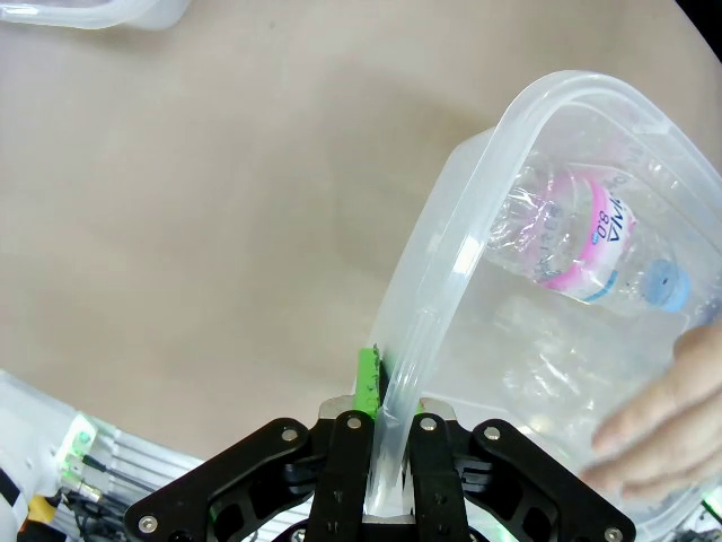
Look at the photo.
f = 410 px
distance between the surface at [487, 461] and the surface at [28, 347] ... 35.5 cm
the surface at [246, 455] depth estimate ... 9.2 cm
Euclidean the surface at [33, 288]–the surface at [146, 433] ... 15.5 cm
